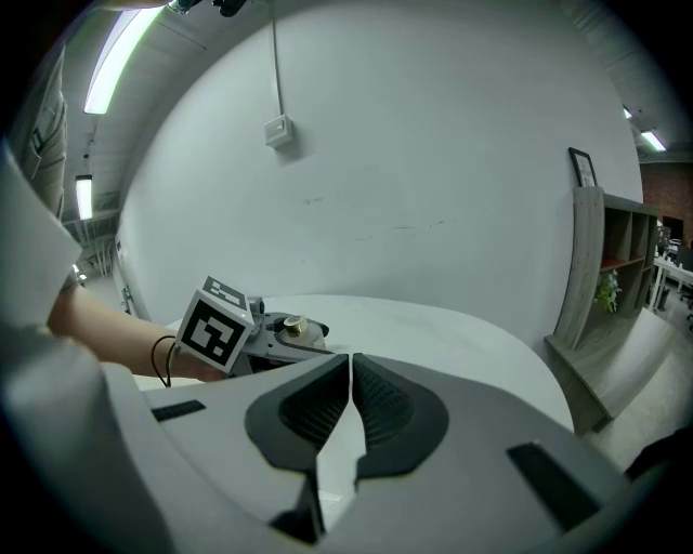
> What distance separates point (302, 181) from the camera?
It's roughly 475 millimeters from the lens.
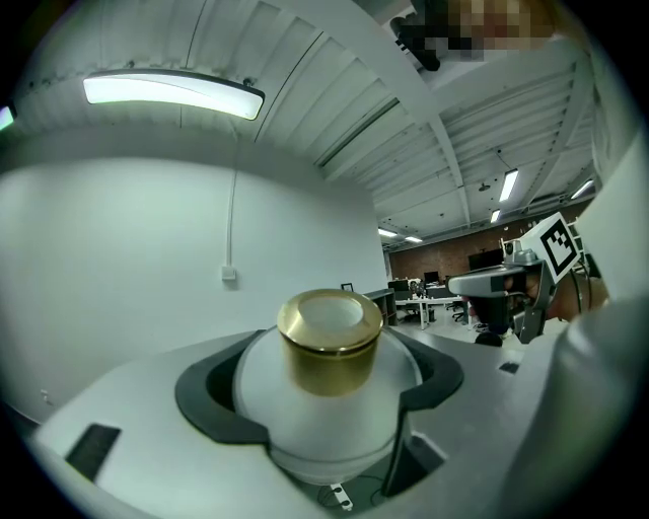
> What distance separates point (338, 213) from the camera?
It's roughly 1725 millimeters from the lens.
